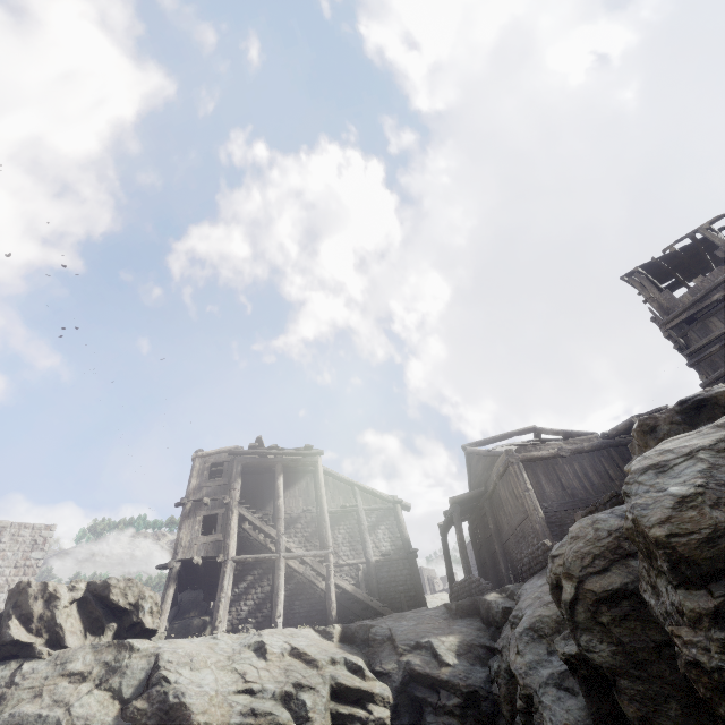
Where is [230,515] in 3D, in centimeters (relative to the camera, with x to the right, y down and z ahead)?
(-651, 758, 1789)

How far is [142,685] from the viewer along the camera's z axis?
949 cm

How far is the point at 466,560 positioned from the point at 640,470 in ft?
55.7

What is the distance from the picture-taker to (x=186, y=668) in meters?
9.79

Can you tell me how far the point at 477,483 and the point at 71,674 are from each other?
19.9 m

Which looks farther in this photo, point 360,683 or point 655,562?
point 360,683

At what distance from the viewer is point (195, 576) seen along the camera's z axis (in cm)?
1834

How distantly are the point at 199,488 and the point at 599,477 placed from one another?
64.3ft

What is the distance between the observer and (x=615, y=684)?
5.14 m

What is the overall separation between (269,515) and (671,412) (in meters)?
19.5

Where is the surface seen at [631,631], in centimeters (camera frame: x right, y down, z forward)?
(380, 380, 512)

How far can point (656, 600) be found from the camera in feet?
14.5

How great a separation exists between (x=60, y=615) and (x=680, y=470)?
15639mm

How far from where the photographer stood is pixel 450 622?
45.3 ft

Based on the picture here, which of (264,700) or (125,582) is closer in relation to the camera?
(264,700)

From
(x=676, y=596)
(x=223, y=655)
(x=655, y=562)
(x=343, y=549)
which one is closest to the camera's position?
(x=676, y=596)

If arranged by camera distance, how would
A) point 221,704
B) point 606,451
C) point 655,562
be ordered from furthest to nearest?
point 606,451 → point 221,704 → point 655,562

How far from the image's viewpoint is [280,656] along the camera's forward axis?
1166cm

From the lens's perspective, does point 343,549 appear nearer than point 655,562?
No

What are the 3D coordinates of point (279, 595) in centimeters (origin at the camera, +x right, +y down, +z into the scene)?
(-369, 1031, 1605)

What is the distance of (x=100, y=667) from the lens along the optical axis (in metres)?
9.77

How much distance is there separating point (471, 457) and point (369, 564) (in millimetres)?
8788

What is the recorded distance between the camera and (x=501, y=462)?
1875 centimetres
